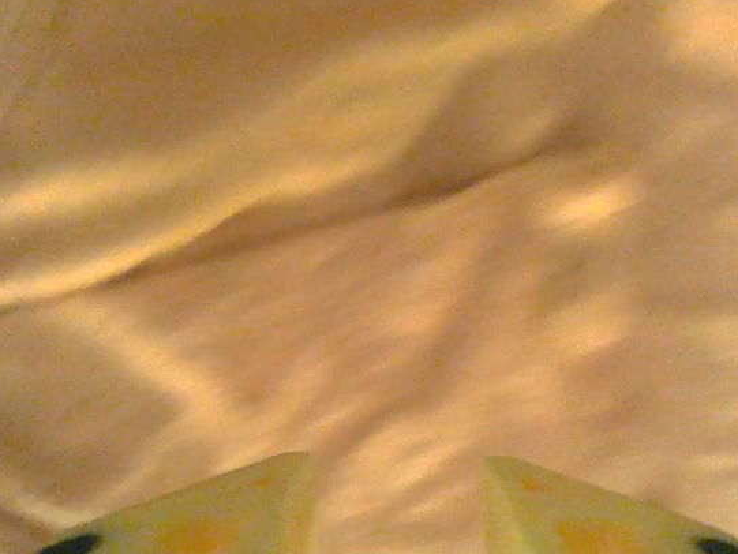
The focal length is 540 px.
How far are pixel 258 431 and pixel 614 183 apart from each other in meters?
0.120

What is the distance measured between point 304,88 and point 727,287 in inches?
5.48

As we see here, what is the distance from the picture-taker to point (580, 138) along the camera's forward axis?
0.475 feet

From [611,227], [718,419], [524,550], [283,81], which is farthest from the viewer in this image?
[718,419]

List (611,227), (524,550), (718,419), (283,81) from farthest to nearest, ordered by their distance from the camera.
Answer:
(718,419), (611,227), (283,81), (524,550)

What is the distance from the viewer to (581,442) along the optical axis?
6.46 inches

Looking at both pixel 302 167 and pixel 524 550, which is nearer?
pixel 524 550

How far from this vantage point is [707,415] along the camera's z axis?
0.170 meters

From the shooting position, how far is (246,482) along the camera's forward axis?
0.080 metres

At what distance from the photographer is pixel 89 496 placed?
14.1cm

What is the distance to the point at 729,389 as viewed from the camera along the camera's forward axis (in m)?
0.170

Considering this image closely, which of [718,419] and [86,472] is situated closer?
[86,472]

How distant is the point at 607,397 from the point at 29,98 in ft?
0.565

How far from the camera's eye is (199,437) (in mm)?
143

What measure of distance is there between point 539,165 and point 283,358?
0.086m

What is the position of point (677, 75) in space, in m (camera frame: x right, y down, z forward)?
(0.086, -0.056, 0.146)

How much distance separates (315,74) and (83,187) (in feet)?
0.198

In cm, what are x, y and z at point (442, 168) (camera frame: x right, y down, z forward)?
(1.9, -2.8, 14.0)

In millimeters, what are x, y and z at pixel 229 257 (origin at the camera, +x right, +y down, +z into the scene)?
(-34, -5, 136)

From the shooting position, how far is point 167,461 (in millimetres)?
143

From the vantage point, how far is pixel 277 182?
134mm

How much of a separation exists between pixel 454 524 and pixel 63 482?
4.31 inches
